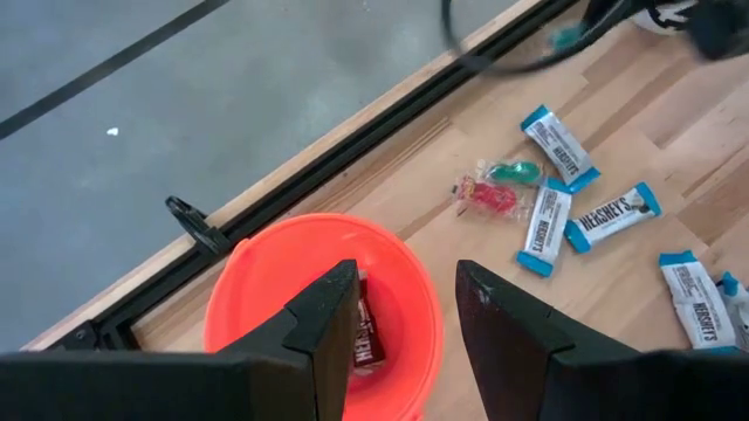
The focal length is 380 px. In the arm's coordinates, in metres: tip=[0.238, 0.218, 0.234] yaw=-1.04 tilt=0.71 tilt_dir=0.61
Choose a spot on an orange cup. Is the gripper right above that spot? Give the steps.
Orange cup: pixel (240, 322)
Spot straight below the gripper: (409, 321)
Gap right in the image ≈ -0.119 m
Gap up in the image ≈ 0.001 m
Image right, in the arm's axes = (cos(yaw), sin(yaw)) = (cos(-1.04), sin(-1.04)) = (0.506, -0.862)
Image up, in the arm's axes = (-sin(yaw), cos(yaw)) = (0.862, 0.506)
Move = gap right * image right + gap up * image up = -0.119 * (0.506, -0.862) + 0.001 * (0.862, 0.506) = (-0.059, 0.103) m
New position = tip + move = (0.238, 0.218) + (-0.059, 0.103) = (0.179, 0.321) m
Length of the move = sqrt((-0.059)^2 + 0.103^2) = 0.119 m
Lined up (within 0.02 m)? 0.119 >= 0.02, so no
